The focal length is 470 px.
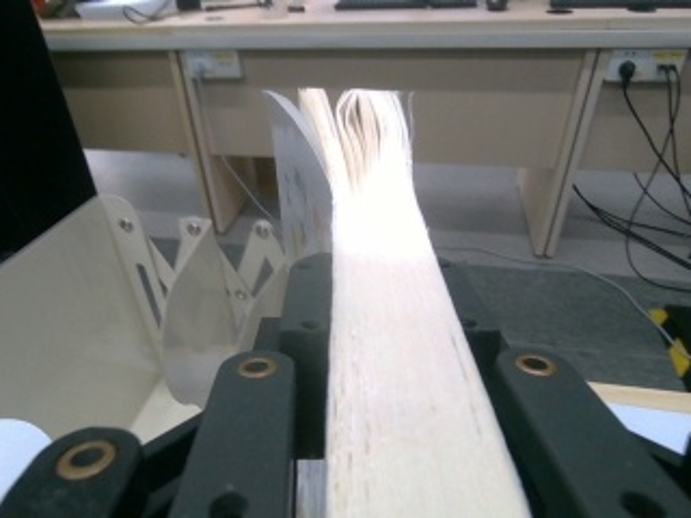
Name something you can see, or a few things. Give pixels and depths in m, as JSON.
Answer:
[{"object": "magazine", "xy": [389, 348], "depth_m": 0.075}]

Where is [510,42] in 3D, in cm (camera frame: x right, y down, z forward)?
(42.3, -55.8, 121.8)

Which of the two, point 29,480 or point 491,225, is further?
point 491,225

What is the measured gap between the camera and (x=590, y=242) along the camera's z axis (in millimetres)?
1670

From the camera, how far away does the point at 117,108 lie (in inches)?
60.01

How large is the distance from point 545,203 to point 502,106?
38.3 centimetres

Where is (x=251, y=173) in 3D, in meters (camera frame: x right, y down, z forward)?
(-0.371, -0.335, 1.835)

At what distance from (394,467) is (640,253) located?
1.826m

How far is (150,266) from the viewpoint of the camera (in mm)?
326

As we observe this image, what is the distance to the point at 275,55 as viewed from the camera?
1.343m

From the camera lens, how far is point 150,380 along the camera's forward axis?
0.374 metres

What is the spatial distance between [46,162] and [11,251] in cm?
33.0

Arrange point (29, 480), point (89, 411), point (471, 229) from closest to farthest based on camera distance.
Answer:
1. point (29, 480)
2. point (89, 411)
3. point (471, 229)

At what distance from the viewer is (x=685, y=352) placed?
1211 mm

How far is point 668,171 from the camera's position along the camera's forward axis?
1344mm

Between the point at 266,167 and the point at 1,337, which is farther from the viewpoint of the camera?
the point at 266,167

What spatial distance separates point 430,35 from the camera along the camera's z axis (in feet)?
4.067
